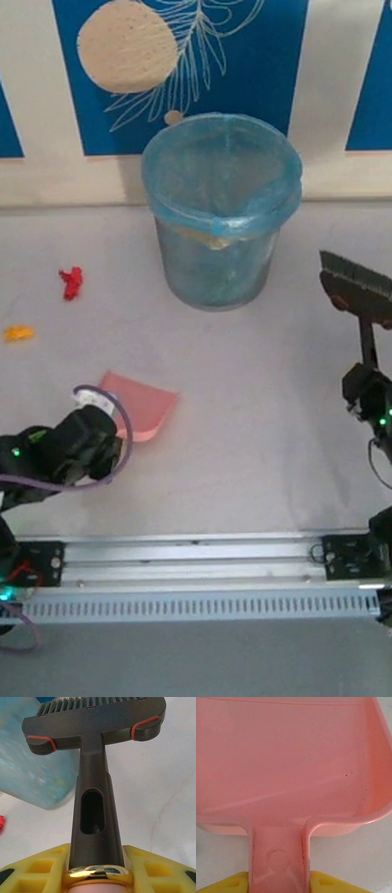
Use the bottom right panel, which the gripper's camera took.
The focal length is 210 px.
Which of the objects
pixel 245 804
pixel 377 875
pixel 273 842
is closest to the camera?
pixel 273 842

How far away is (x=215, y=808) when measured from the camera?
13.0cm

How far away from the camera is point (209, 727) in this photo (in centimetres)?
14.9

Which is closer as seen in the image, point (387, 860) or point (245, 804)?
point (245, 804)

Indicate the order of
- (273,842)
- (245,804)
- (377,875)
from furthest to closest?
(377,875)
(245,804)
(273,842)

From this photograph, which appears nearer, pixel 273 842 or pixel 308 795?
pixel 273 842

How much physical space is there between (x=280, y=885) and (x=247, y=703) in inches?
5.42

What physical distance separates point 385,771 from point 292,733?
0.228ft

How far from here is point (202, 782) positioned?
13.5 cm

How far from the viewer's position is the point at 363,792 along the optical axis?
142 millimetres

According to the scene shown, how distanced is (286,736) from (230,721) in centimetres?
4.3

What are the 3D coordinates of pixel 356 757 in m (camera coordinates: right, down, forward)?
(0.044, -0.026, 0.153)

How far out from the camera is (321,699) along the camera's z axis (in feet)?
0.56

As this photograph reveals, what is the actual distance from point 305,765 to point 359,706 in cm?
6.6

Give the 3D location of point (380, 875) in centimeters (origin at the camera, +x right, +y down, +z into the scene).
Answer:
(6.4, 5.9, 15.6)

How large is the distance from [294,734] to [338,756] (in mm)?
36

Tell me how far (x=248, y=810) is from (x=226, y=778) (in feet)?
0.09

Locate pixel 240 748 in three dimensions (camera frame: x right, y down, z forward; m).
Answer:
(-0.039, -0.033, 0.148)

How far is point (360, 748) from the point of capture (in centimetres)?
15.5

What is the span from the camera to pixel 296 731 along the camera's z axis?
0.16 m

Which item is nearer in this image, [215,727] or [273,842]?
[273,842]

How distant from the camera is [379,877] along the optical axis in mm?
156

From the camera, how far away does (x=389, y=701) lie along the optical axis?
7.62 inches
